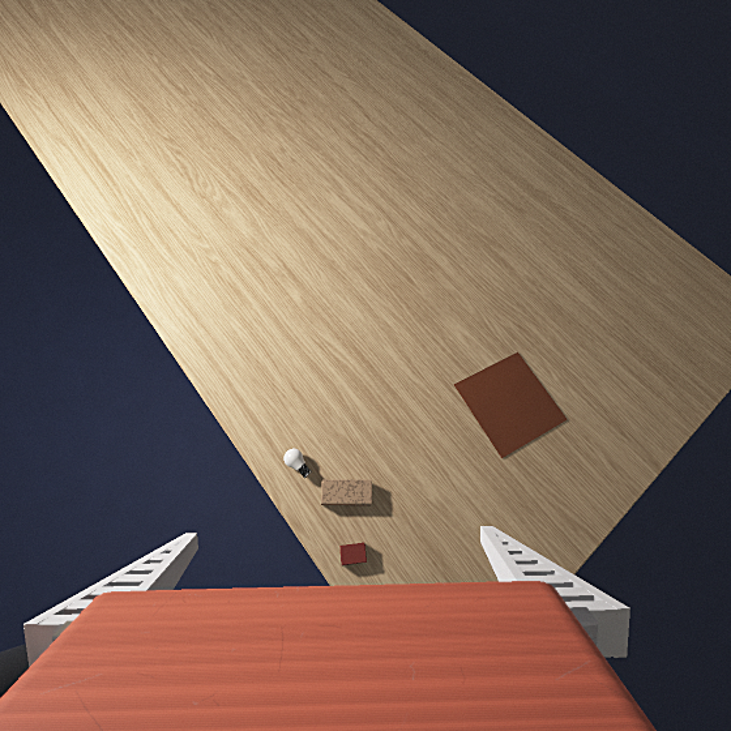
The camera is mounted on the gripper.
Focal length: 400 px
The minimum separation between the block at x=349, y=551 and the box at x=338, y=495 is 4 cm.
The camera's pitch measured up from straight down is 25 deg.
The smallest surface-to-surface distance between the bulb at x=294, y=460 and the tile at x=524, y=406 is 21 cm.
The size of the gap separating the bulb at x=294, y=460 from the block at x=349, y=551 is 8 cm.
